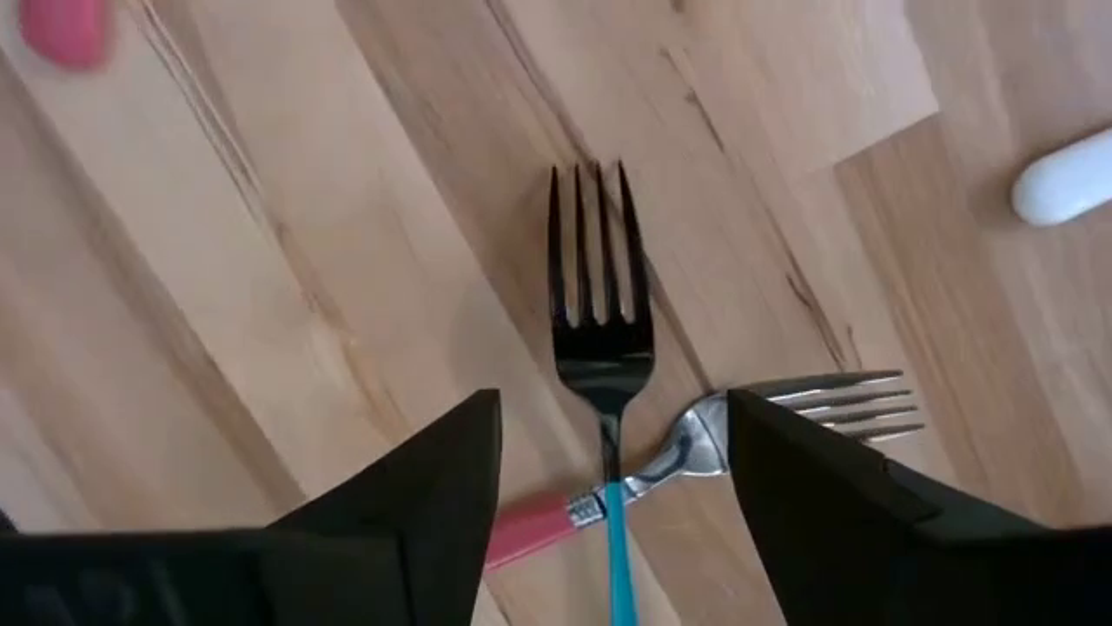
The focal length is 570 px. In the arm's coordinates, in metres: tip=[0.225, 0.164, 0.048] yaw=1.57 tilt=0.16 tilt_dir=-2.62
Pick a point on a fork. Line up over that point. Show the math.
Fork: pixel (600, 348)
Spot straight below the gripper: (618, 346)
Offset right in the image ~ -0.005 m
Offset up in the image ~ -0.001 m
Image right, in the arm's axes = (cos(yaw), sin(yaw)) = (cos(1.57), sin(1.57)) = (0.001, 1.000)
Image up, in the arm's axes = (-sin(yaw), cos(yaw)) = (-1.000, 0.001)
Move = offset right * image right + offset up * image up = -0.005 * (0.001, 1.000) + (-0.001) * (-1.000, 0.001) = (0.001, -0.005) m
Target = tip + move = (0.225, 0.164) + (0.001, -0.005) = (0.226, 0.159) m
Length of the move = sqrt(0.001**2 + (-0.005)**2) = 0.005 m
Lined up before the move (within 0.02 m)? 0.005 < 0.02, so yes
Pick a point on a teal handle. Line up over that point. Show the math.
Teal handle: pixel (619, 567)
Spot straight below the gripper: (618, 346)
Offset right in the image ~ 0.002 m
Offset up in the image ~ -0.077 m
Image right, in the arm's axes = (cos(yaw), sin(yaw)) = (cos(1.57), sin(1.57)) = (0.001, 1.000)
Image up, in the arm's axes = (-sin(yaw), cos(yaw)) = (-1.000, 0.001)
Move = offset right * image right + offset up * image up = 0.002 * (0.001, 1.000) + (-0.077) * (-1.000, 0.001) = (0.077, 0.002) m
Target = tip + move = (0.225, 0.164) + (0.077, 0.002) = (0.302, 0.166) m
Length of the move = sqrt(0.077**2 + 0.002**2) = 0.077 m
Lined up before the move (within 0.02 m)? 0.077 >= 0.02, so no
